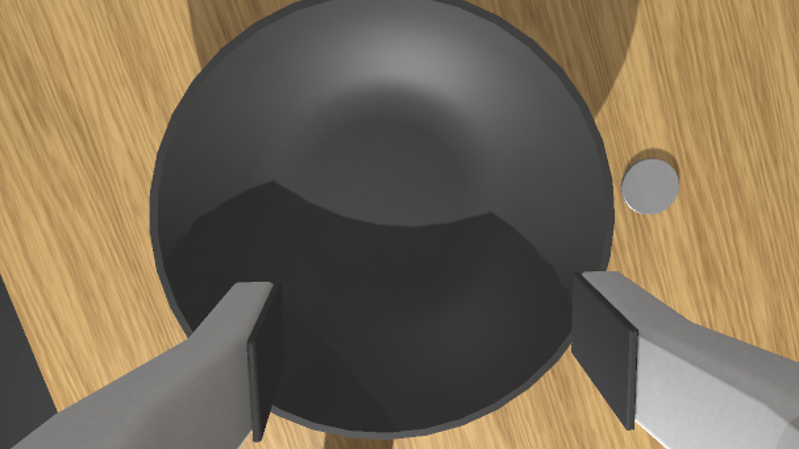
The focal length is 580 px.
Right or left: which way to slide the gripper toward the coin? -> right
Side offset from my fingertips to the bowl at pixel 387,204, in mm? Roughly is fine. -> 5 mm left
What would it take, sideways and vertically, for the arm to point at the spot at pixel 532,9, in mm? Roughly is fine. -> 55 mm right and 77 mm up
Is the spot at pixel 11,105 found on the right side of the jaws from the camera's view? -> no
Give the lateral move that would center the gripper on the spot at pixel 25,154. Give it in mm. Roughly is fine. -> 162 mm left
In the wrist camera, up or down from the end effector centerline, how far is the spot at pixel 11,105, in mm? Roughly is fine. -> 37 mm up
